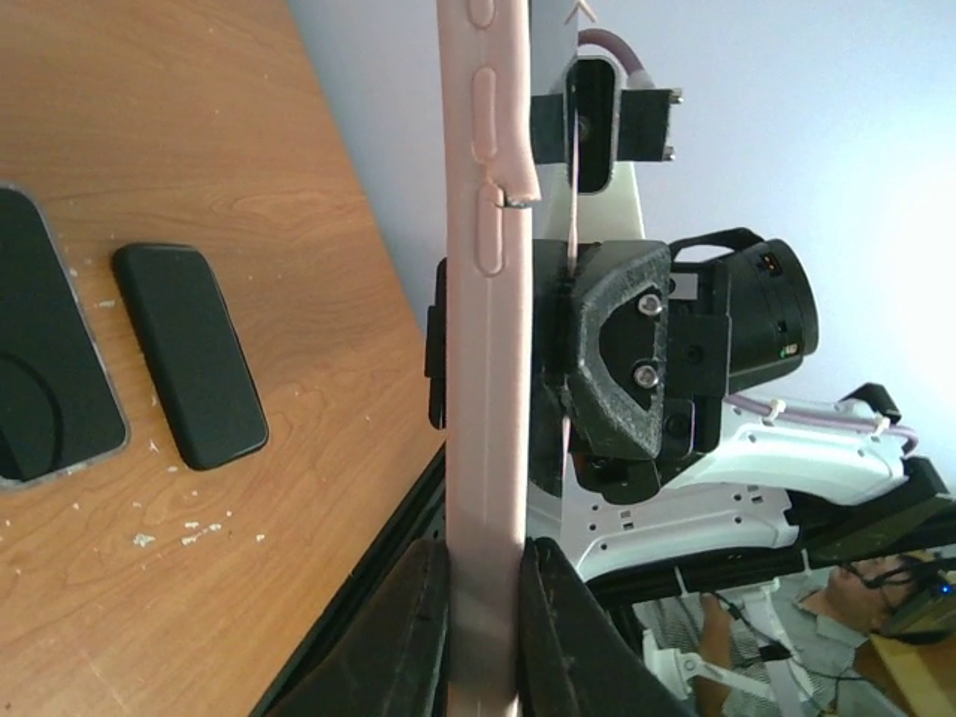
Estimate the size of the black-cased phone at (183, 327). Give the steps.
True size ≈ 15.1 cm
Opposite edges: (154, 244), (231, 460)
Size in the image = √((231 - 154)² + (460 - 244)²) = 229 px
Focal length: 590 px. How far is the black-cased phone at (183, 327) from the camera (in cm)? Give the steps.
Distance from the camera = focal length · true size / size in the image = 590 · 15.1 / 229 = 38.9 cm
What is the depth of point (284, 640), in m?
0.393
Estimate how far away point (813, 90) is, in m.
0.668
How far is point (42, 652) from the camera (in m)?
0.258
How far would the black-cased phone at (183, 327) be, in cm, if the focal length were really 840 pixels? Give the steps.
Distance from the camera = focal length · true size / size in the image = 840 · 15.1 / 229 = 55.4 cm
